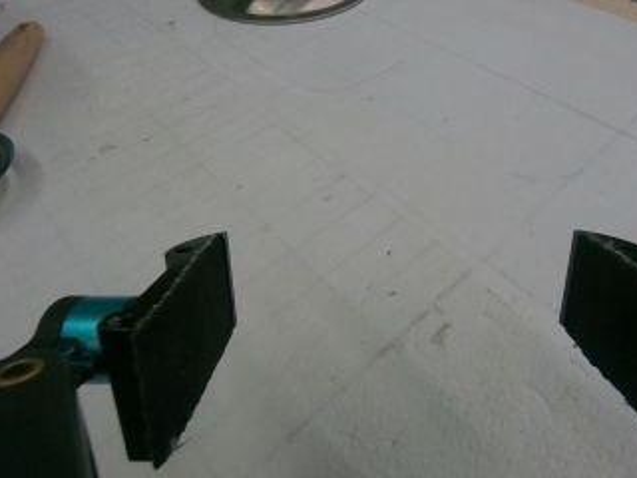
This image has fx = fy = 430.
The spot at pixel 512,20 lies at roughly 30.5 cm from the camera.
The depth of the spot at pixel 42,178 is 23.0 cm.
Seen from the camera, the spot at pixel 403,74 lies at a depth of 26.9 cm.
From the camera's viewpoint, the closer of the spot at pixel 582,397 and the spot at pixel 538,194 is the spot at pixel 582,397.
The spot at pixel 403,74 and the spot at pixel 82,150 sit about 19.0 cm from each other.
From the lens, the spot at pixel 82,150 is about 24.2 cm away.
In this image, the depth of the spot at pixel 102,247 is roughly 19.6 cm.
